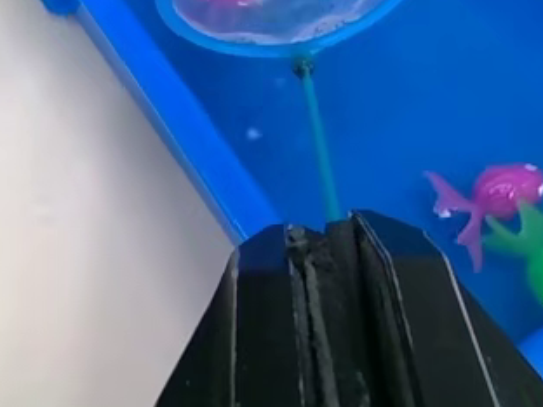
Query: Which one's further back, the spot at x=427, y=369 or the spot at x=425, y=218?
Result: The spot at x=425, y=218
Query: Has the spot at x=2, y=23 got more than 20 centimeters of space between it and the camera?
Result: Yes
Query: In this image, which is closer: the spot at x=65, y=207 or the spot at x=282, y=4?
Result: The spot at x=282, y=4
Query: I'm wondering how far the spot at x=427, y=369 is from the spot at x=65, y=207. Report lengths in cm. Roughly is fine.
Result: 20 centimeters
